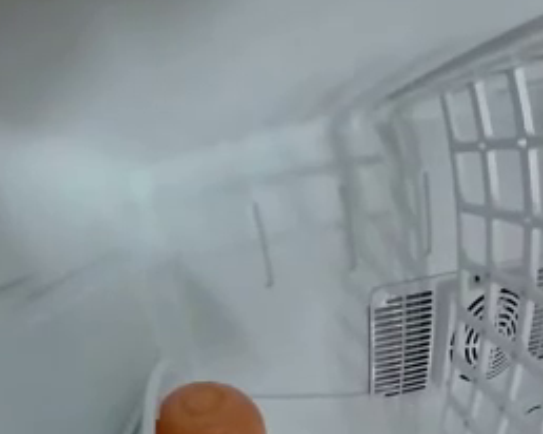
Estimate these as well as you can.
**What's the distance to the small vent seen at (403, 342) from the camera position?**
25 centimeters

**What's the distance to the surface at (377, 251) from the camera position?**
24 centimeters

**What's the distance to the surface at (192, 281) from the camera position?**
22 centimeters

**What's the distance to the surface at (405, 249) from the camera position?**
24 centimeters

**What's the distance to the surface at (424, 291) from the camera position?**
24 centimeters

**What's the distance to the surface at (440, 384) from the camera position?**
26 centimeters

